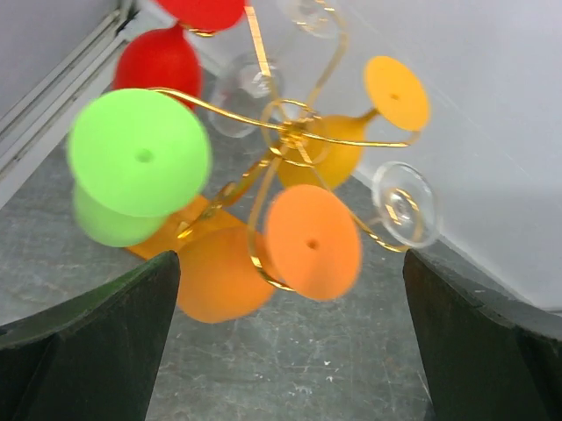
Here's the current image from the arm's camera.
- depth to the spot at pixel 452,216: 0.798 m
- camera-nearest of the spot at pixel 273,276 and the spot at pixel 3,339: The spot at pixel 3,339
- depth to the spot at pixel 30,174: 0.486 m
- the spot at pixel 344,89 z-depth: 0.634 m
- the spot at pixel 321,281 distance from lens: 0.235 m
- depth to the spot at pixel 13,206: 0.467 m
